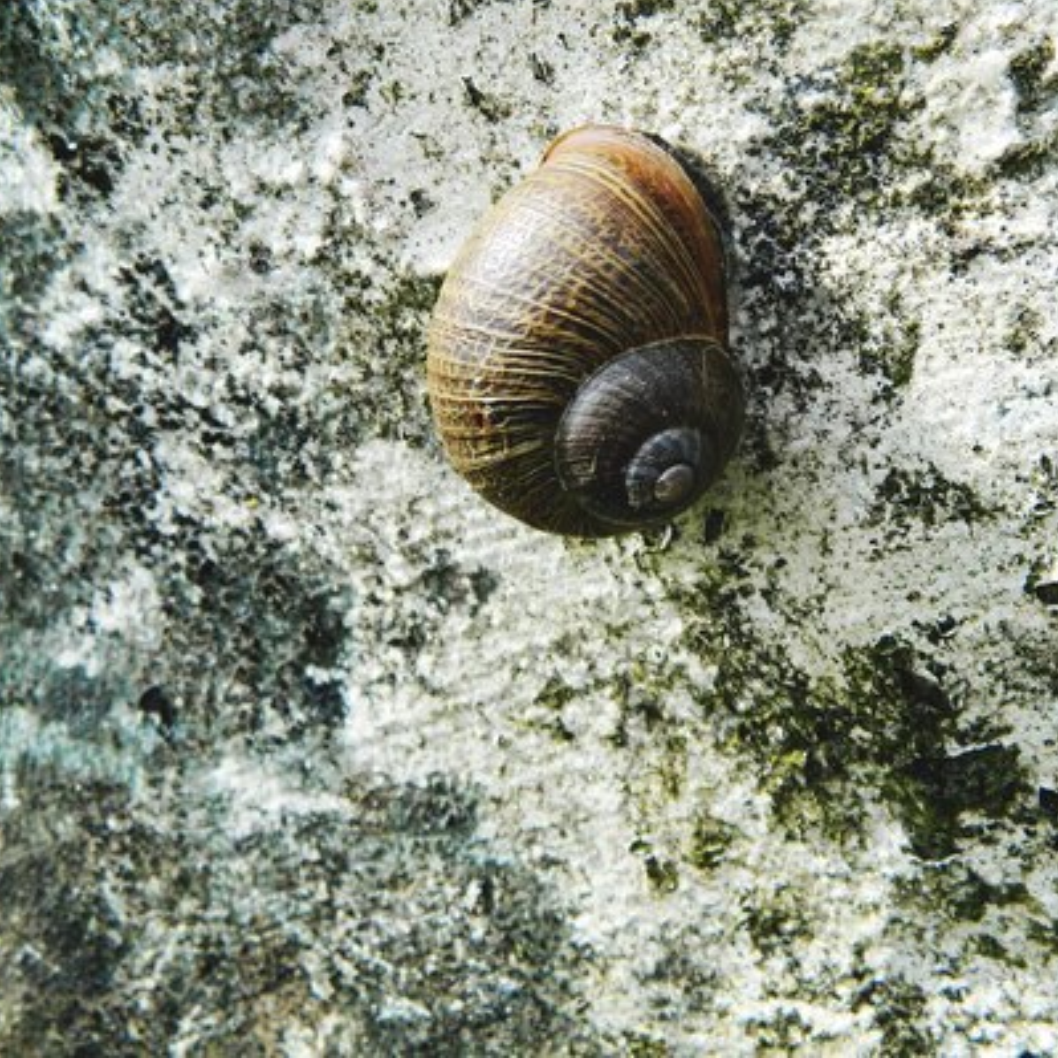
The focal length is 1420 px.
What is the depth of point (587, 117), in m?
0.122
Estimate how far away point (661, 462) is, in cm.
10.8
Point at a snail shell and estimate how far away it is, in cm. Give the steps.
Pixel: (587, 340)
Endpoints: (576, 531), (603, 128)
Size in the image = √((603 - 576)² + (531 - 128)²) = 404 px
Real size ≈ 3.1 cm
Distance = focal length · real size / size in the image = 1420 · 3.1 / 404 = 10.9 cm
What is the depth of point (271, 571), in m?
0.133
